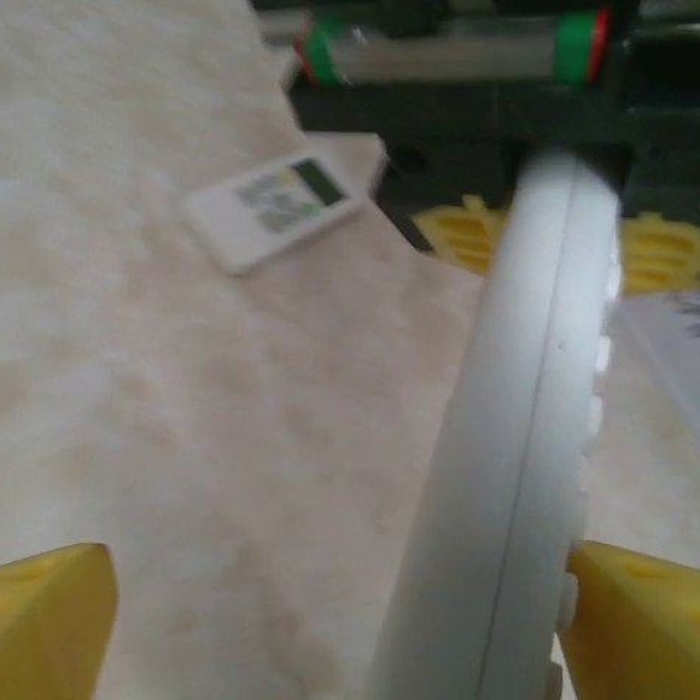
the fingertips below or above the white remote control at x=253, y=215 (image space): below
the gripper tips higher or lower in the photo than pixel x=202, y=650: higher
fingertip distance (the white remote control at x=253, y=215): 28.3 centimetres
